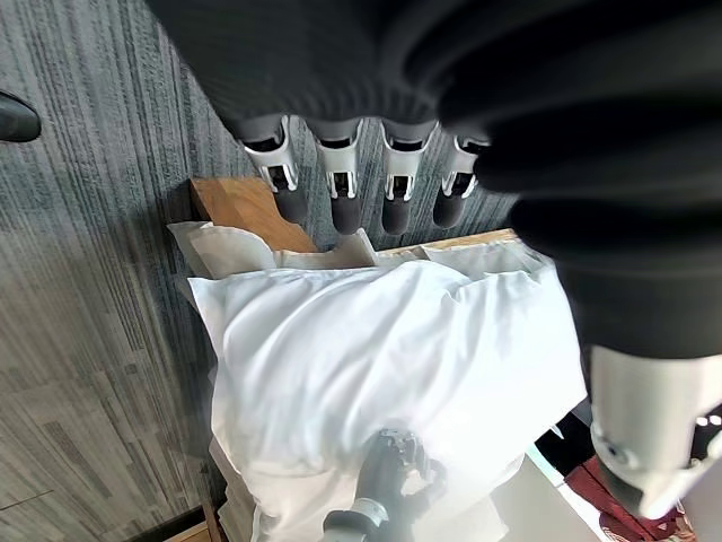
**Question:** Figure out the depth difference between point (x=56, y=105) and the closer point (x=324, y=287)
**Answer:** about 8.0 centimetres

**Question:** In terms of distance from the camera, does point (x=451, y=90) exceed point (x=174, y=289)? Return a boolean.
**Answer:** false

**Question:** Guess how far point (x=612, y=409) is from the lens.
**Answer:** about 8.1 centimetres

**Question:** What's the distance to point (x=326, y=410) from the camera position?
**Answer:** about 35.8 centimetres

